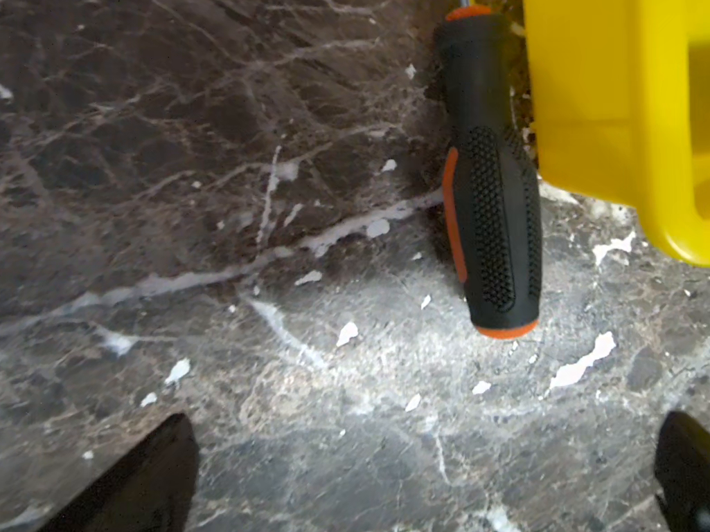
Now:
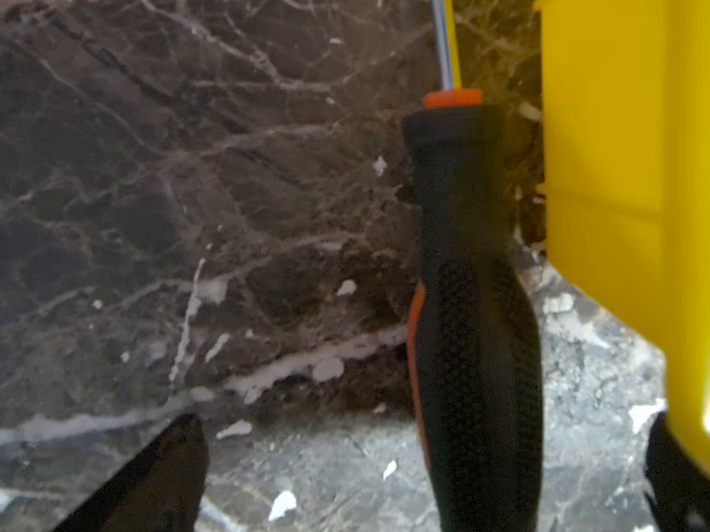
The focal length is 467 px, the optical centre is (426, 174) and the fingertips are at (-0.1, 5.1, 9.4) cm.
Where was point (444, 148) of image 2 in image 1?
[466, 47]
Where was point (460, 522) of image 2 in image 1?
[487, 302]
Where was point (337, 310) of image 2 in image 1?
[383, 183]
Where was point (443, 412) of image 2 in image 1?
[474, 226]
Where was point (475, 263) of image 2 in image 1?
[494, 128]
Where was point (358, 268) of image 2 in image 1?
[397, 150]
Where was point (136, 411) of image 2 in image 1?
[231, 267]
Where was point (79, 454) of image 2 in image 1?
[187, 304]
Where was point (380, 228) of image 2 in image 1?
[413, 119]
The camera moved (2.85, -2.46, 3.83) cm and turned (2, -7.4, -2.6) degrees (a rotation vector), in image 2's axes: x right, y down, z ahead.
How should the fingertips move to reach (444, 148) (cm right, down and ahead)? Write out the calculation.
In image 1: (466, 47)
Lens distortion: small
Corrected for the turn = (466, 47) rotated by (-2, 7.4, 2.6) degrees = (533, 65)
Disparity in x = 533 - 444 = 89 px
Pixels from centre = 533 - 426 = 107 px
Depth = (focal length * move right - pixels from centre * move ahead) / disparity = (467 * 2.85 - 107 * 3.83) / 89 = (1330.95 - 409.81) / 89 = 921.14 / 89 = 10.3 cm
Right of the camera = (x - centre x) * depth / focal length = (444 - 426) * 10.3 / 467 = 0.4 cm
Down from the camera = (y - centre y) * depth / focal length = (148 - 174) * 10.3 / 467 = -0.6 cm
From the fingertips = (right, down, depth) - fingertips = (0.4, -0.6, 10.3) - (-0.1, 5.1, 9.4) = (0.5, -5.7, 0.9) cm
If I closed now, would that point be between the fingertips? no
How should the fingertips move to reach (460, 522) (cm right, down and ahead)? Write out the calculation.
In image 1: (487, 302)
Lens distortion: small
Corrected for the turn = (487, 302) rotated by (-2, 7.4, 2.6) degrees = (544, 327)
Disparity in y = 327 - 522 = -195 px
Pixels from centre = 327 - 174 = 153 px
Depth = (focal length * move down - pixels from centre * move ahead) / disparity = (467 * (-2.46) - 153 * 3.83) / (-195) = (-1148.82 - 585.99) / (-195) = -1734.81 / (-195) = 8.9 cm
Right of the camera: about 0.7 cm
Down from the camera: about 6.2 cm
From the fingertips = (right, down, depth) - fingertips = (0.7, 6.2, 8.9) - (-0.1, 5.1, 9.4) = (0.8, 1.1, -0.5) cm
If I closed now, would that point be between the fingertips? yes
